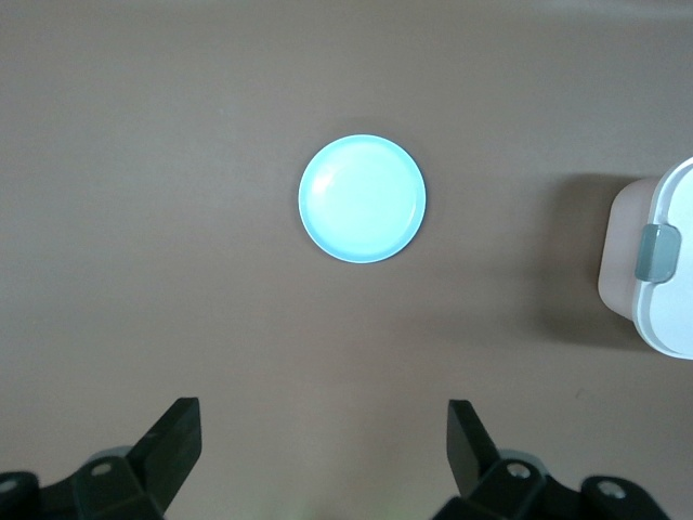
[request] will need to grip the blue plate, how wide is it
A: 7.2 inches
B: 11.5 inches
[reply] A: 7.2 inches
